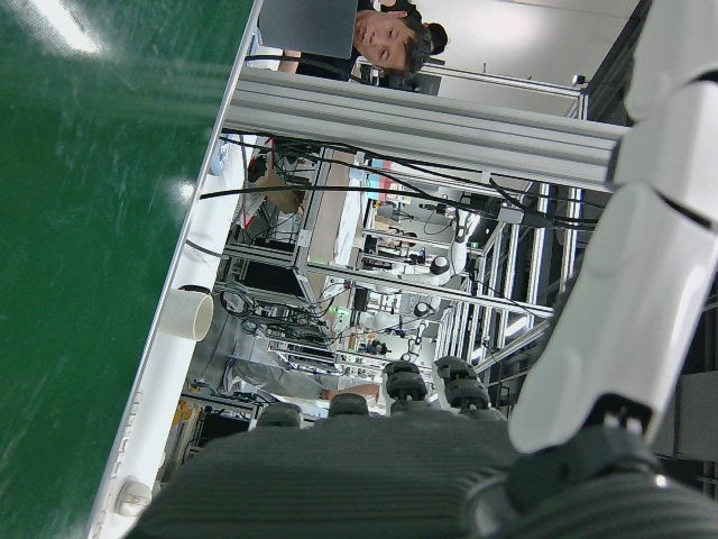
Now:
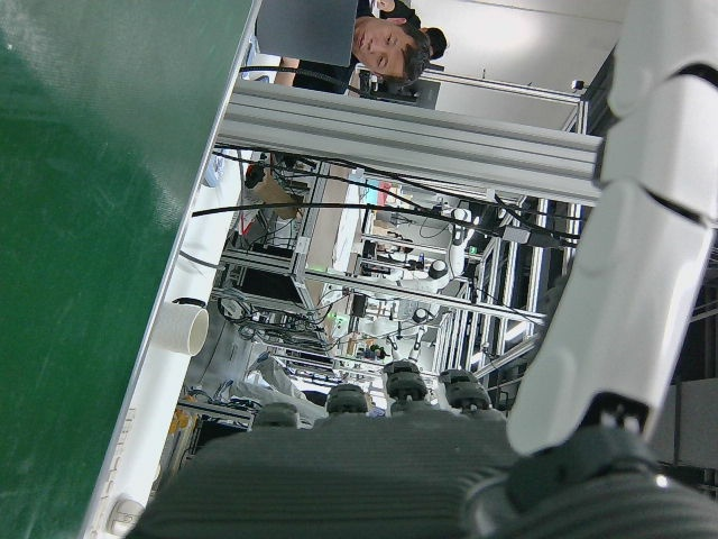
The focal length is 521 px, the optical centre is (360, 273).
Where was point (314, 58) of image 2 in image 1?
[315, 51]
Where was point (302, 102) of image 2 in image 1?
[305, 89]
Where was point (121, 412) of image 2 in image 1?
[138, 370]
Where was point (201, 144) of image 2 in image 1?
[211, 122]
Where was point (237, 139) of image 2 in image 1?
[242, 125]
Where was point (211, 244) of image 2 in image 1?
[215, 234]
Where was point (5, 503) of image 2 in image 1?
[37, 438]
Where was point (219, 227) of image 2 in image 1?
[222, 217]
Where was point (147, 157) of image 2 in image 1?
[163, 130]
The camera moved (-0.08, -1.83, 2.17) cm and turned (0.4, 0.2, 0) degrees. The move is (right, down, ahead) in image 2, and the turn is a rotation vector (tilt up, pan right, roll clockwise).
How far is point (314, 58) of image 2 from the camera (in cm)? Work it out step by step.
Match in image 1: (315, 51)
Lens distortion: small
Without the rotation = (315, 51) rotated by (-0.4, -0.2, 0) degrees = (313, 55)
Shift in y = 55 - 58 = -3 px, too small to triangulate
Depth ≈ 117.3 cm
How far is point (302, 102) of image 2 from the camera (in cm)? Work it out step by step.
Match in image 1: (305, 89)
Lens distortion: small
Without the rotation = (305, 89) rotated by (-0.4, -0.2, 0) degrees = (303, 93)
Shift in y = 93 - 102 = -9 px, too small to triangulate
Depth ≈ 54.7 cm
